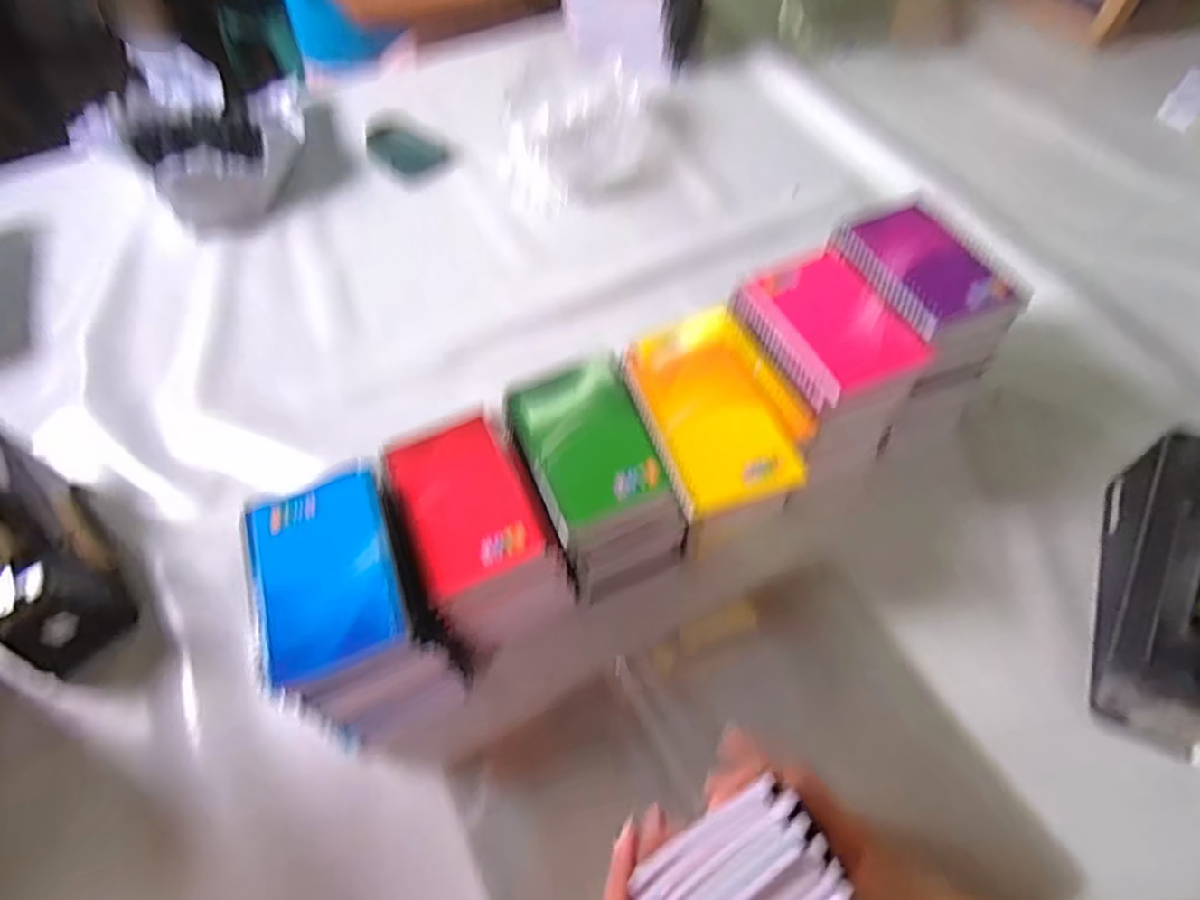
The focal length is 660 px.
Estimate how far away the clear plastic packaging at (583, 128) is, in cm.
81.8
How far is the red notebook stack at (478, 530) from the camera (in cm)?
50.2
